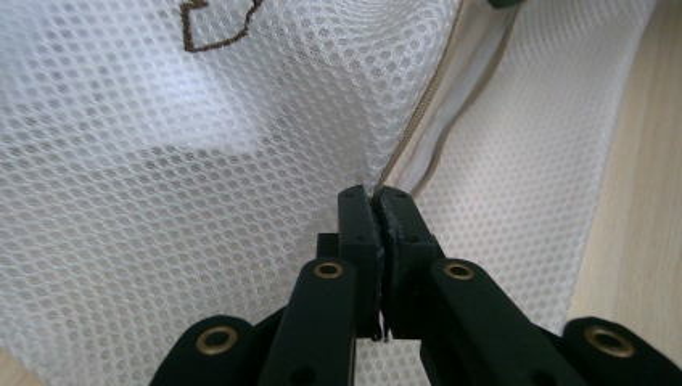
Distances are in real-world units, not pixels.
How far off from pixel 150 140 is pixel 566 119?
187mm

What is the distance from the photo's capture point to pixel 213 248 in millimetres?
118

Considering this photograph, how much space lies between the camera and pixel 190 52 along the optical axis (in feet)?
0.435

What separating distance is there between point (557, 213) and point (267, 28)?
14.1cm

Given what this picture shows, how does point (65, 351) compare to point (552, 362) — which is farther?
point (65, 351)

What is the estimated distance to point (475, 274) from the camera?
0.067 m

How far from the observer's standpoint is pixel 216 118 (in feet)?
0.439

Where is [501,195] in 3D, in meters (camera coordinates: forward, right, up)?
(0.152, 0.071, -0.001)

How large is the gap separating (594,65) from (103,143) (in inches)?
9.22

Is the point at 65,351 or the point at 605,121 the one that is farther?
the point at 605,121

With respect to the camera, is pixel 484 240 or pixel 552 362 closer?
pixel 552 362

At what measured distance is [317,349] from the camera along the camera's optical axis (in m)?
0.051

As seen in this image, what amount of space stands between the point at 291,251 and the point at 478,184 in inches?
3.49

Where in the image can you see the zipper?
(419, 121)

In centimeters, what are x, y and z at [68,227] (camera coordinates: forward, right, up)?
(11.1, -8.7, -1.1)

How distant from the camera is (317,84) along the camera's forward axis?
0.129 metres

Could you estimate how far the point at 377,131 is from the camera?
123 mm

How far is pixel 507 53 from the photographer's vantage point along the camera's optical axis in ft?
0.604
